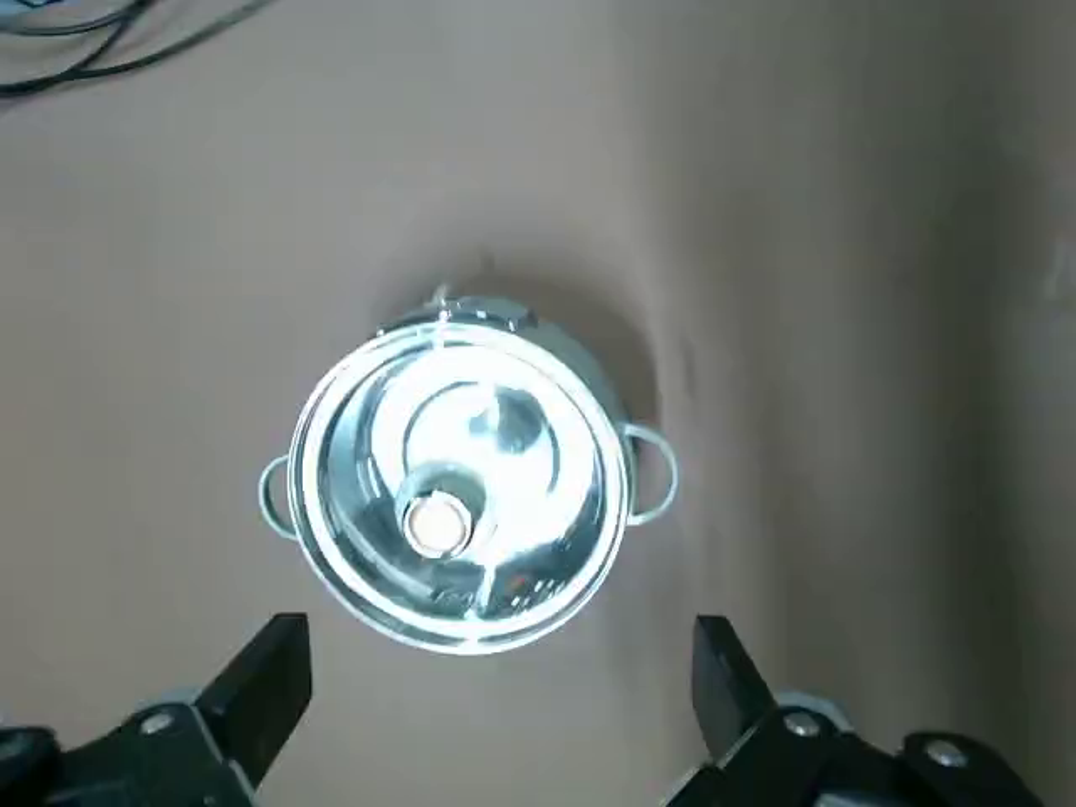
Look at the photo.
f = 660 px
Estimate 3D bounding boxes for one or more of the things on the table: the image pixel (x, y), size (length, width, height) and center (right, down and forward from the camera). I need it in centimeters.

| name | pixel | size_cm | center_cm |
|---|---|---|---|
| silver metal pot | [461, 479] | [31.6, 24.4, 17.7] | [-7.7, 7.8, 50.6] |

